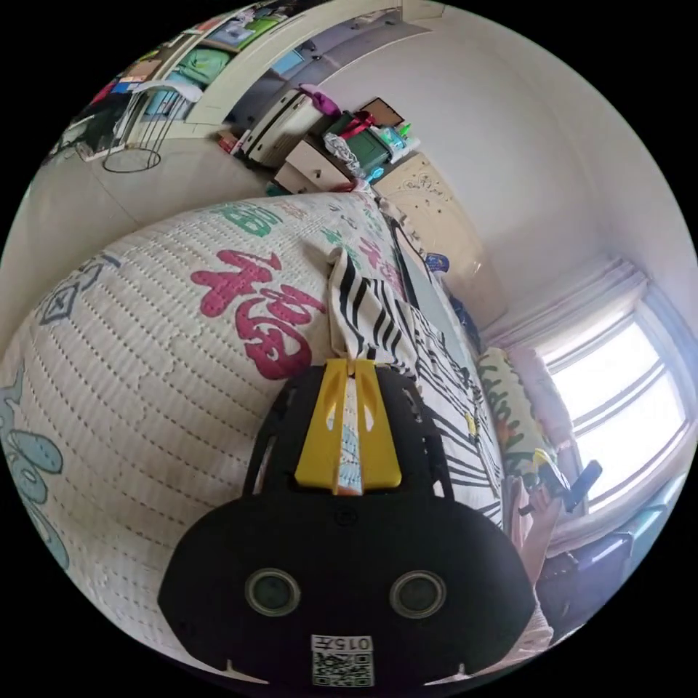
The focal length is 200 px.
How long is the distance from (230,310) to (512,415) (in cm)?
142.3

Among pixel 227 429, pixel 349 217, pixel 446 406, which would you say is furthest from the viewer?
pixel 349 217

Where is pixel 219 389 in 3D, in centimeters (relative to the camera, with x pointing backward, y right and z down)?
(-10.3, -7.8, 1.9)

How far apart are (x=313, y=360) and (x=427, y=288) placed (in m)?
0.923

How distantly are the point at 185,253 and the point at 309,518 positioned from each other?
186 millimetres

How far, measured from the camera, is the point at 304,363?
0.544 feet

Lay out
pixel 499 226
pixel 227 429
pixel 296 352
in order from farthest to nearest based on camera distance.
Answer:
1. pixel 499 226
2. pixel 296 352
3. pixel 227 429

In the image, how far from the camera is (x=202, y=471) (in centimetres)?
7.5

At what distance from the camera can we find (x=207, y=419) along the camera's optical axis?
9.0cm

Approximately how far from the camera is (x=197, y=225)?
131mm

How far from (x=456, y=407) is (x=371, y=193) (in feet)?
5.133

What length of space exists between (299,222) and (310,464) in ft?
1.140

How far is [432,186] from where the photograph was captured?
1381mm

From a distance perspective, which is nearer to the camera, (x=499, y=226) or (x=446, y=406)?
(x=446, y=406)

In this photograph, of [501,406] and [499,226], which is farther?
[499,226]

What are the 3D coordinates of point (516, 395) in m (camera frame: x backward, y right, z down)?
(-1.055, 1.066, 0.253)

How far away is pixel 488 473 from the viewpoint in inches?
16.13

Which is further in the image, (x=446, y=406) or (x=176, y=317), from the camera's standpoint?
(x=446, y=406)

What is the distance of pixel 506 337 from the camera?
183.9 cm

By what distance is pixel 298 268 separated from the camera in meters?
0.223

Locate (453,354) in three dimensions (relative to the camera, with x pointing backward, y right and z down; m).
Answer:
(-0.650, 0.346, -0.006)

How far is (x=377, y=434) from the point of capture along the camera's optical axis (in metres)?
0.076

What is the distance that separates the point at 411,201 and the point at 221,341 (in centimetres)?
203.7
